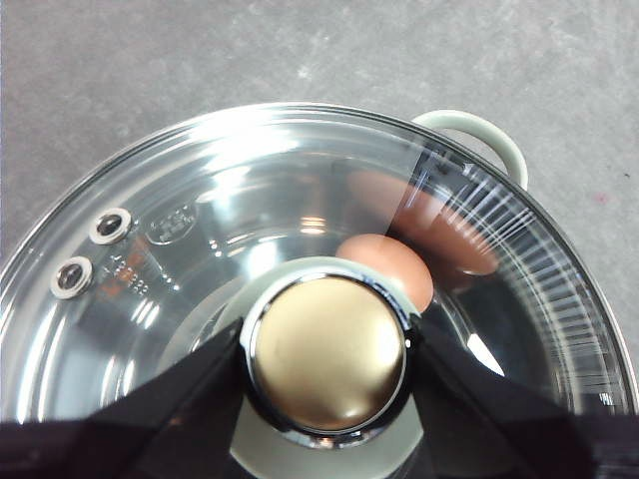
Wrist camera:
Input: Could you check which is nearer to the camera, the brown egg seen at (393, 264) or pixel (36, 67)? Answer in JSON.
Output: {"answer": "brown egg seen at (393, 264)"}
Input: Could you check which is nearer to the camera, pixel (467, 323) or pixel (540, 61)? Answer in JSON.
Output: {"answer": "pixel (467, 323)"}
Input: Could you check which is nearer to the camera, pixel (365, 106) or pixel (34, 459)? Answer in JSON.
Output: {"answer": "pixel (34, 459)"}
Input: Could you check which is nearer to the camera, pixel (598, 61) or pixel (230, 212)? Answer in JSON.
Output: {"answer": "pixel (230, 212)"}
